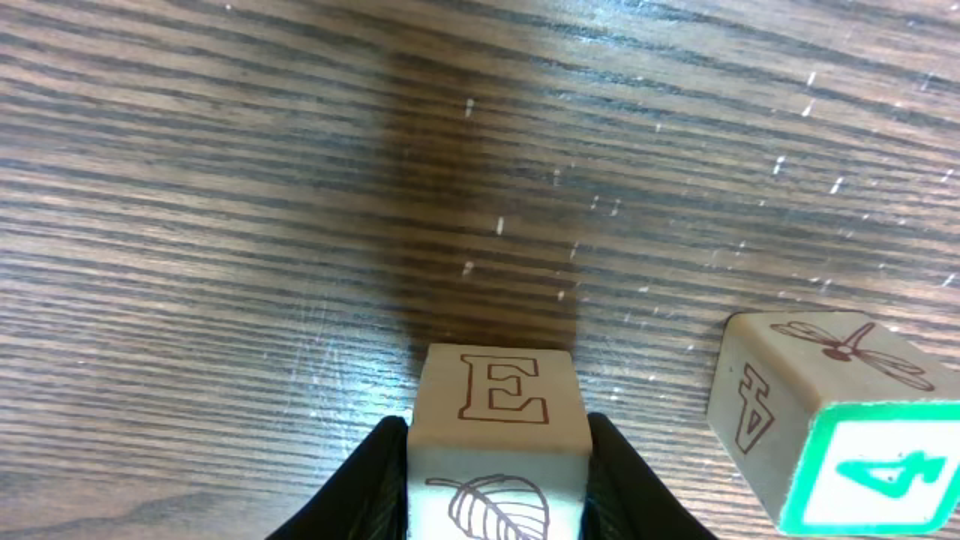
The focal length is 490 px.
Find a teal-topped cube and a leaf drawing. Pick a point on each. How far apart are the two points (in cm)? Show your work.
Teal-topped cube: at (834, 410), depth ≈ 7.6 cm
Leaf drawing: at (498, 509), depth ≈ 8.2 cm
Offset across the image ≈ 5.6 cm
Depth offset = 8.2 - 7.6 = 0.6 cm
Distance = sqrt(offset across the image^2 + depth offset^2) = sqrt(5.6^2 + 0.6^2) = 5.6 cm
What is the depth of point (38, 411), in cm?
11.1
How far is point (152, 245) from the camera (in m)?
0.096
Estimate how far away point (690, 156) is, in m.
0.091
